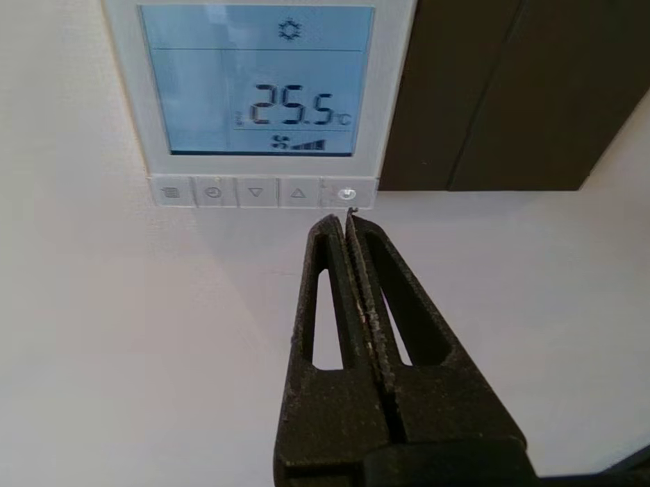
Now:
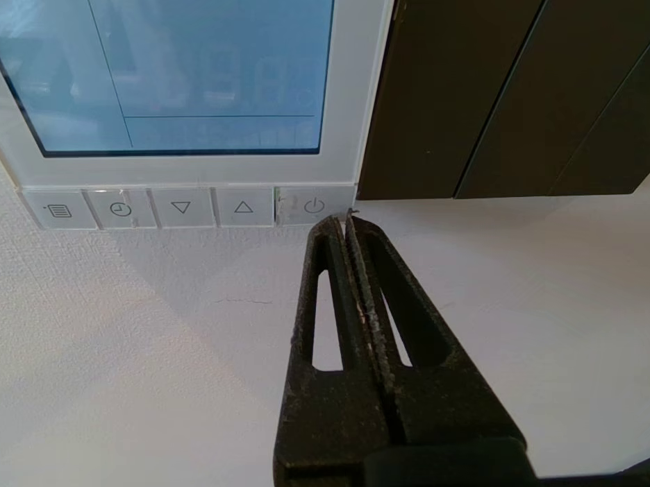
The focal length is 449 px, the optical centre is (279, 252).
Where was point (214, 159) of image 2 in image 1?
[282, 156]
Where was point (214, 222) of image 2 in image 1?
[277, 204]
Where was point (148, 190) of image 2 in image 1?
[234, 179]
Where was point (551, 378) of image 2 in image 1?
[539, 356]
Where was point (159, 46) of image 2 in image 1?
[257, 85]
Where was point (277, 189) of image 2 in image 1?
[322, 180]
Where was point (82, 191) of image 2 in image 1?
[190, 178]
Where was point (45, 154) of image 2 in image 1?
[171, 152]
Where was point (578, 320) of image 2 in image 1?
[557, 299]
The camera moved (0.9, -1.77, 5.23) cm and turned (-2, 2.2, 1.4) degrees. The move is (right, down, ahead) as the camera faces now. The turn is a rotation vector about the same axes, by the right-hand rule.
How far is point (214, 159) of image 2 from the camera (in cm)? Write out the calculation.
Same point in image 1: (282, 156)
Lens distortion: small
Without the rotation = (282, 156) rotated by (2, -2.2, -1.4) degrees = (262, 140)
Shift in x = 262 - 214 = 48 px
Pixels from centre = 262 - 279 = -17 px
Depth = (focal length * move right - pixels from centre * move ahead) / shift = (449 * 0.9 - (-17) * 5.23) / 48 = (404.1 - (-88.91)) / 48 = 493.01 / 48 = 10.3 cm
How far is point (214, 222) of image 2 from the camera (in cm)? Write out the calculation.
Same point in image 1: (277, 204)
Lens distortion: small
Without the rotation = (277, 204) rotated by (2, -2.2, -1.4) degrees = (258, 188)
Shift in x = 258 - 214 = 44 px
Pixels from centre = 258 - 279 = -21 px
Depth = (focal length * move right - pixels from centre * move ahead) / shift = (449 * 0.9 - (-21) * 5.23) / 44 = (404.1 - (-109.83)) / 44 = 513.93 / 44 = 11.7 cm
